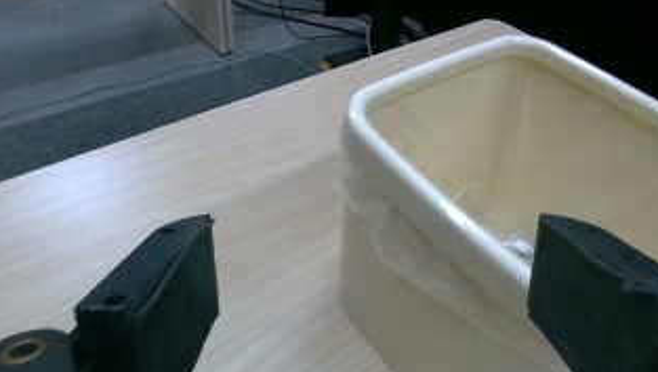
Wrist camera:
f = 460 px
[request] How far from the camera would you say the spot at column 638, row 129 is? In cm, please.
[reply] Around 24.4 cm.
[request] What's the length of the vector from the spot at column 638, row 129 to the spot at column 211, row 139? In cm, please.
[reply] Around 32.7 cm.
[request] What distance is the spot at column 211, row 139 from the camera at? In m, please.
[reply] Around 0.421 m.
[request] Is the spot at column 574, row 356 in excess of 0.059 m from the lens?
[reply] Yes.
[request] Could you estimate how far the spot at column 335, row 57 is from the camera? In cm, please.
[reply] Around 175.8 cm.
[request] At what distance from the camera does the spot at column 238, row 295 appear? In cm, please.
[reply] Around 30.8 cm.
